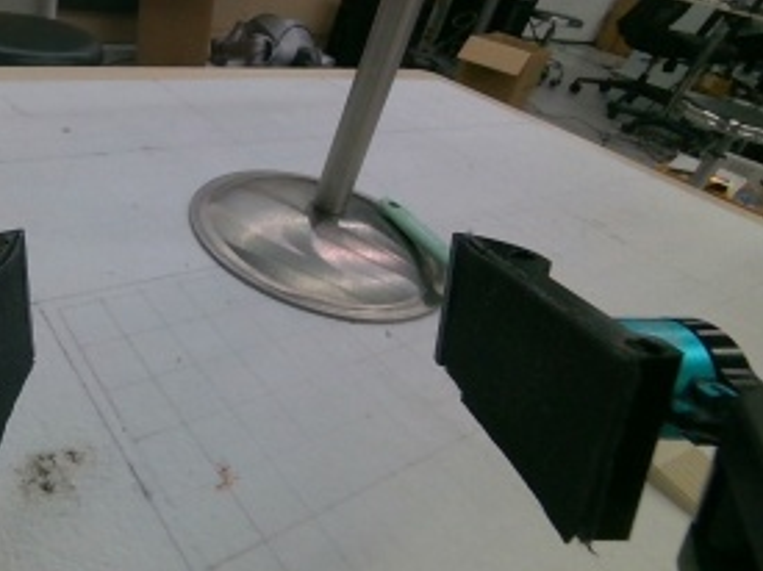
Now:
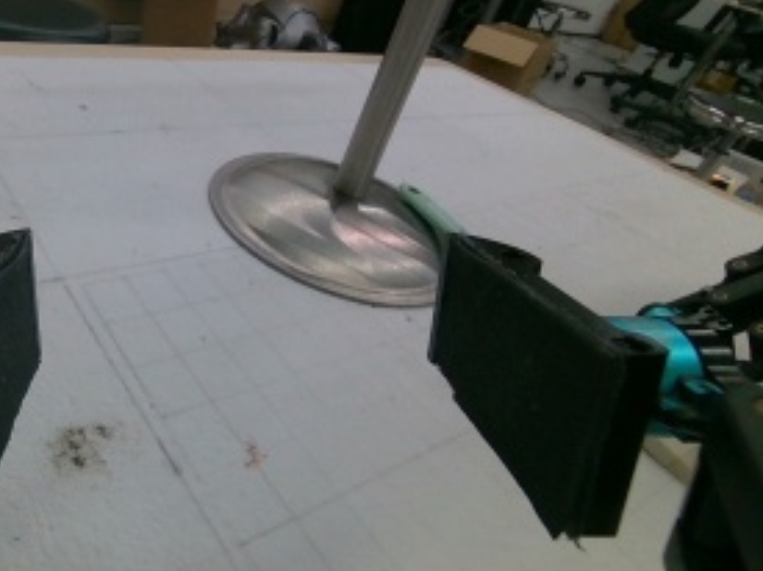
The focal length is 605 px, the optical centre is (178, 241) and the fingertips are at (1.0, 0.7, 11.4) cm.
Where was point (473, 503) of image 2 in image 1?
[448, 520]
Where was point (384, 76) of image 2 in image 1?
[358, 88]
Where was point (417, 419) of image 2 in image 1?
[393, 437]
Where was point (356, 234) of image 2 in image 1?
[336, 250]
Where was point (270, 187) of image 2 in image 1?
[251, 204]
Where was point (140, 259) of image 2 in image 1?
[117, 281]
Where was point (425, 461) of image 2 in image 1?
[401, 479]
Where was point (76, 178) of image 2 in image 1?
[56, 201]
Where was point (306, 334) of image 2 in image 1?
[283, 352]
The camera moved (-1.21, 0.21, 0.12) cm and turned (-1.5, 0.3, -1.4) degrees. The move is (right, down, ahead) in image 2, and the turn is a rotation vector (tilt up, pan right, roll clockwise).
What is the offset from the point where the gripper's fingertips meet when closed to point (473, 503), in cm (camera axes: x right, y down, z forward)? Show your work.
Match in image 1: (448, 520)
Lens distortion: small
Corrected for the turn = (448, 520) rotated by (1.5, -0.3, 1.4) degrees = (434, 507)
Disparity in x = 434 - 473 = -39 px
Pixels from centre = 434 - 178 = 256 px
Depth = (focal length · move right - pixels from centre · move ahead) / disparity = (605 · (-1.21) - 256 · 0.12) / (-39) = (-732.05 - 30.72) / (-39) = -762.77 / (-39) = 19.6 cm
Right of the camera ≈ 9.7 cm
Down from the camera ≈ 8.6 cm
Offset = (right, down, depth) - fingertips = (9.7, 8.6, 19.6) - (1.0, 0.7, 11.4) = (8.7, 7.9, 8.2) cm
Would closing now pinch that exact spot? no
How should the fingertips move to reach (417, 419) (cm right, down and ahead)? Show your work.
Match in image 1: (393, 437)
Lens distortion: small
Corrected for the turn = (393, 437) rotated by (1.5, -0.3, 1.4) degrees = (383, 424)
Disparity in x = 383 - 417 = -34 px
Pixels from centre = 383 - 178 = 205 px
Depth = (focal length · move right - pixels from centre · move ahead) / disparity = (605 · (-1.21) - 205 · 0.12) / (-34) = (-732.05 - 24.6) / (-34) = -756.65 / (-34) = 22.3 cm
Right of the camera = (x - centre x) · depth / focal length = (417 - 178) · 22.3 / 605 = 8.8 cm
Down from the camera = (y - centre y) · depth / focal length = (419 - 241) · 22.3 / 605 = 6.6 cm
Offset = (right, down, depth) - fingertips = (8.8, 6.6, 22.3) - (1.0, 0.7, 11.4) = (7.8, 5.9, 10.9) cm
Would closing now pinch that exact spot? no
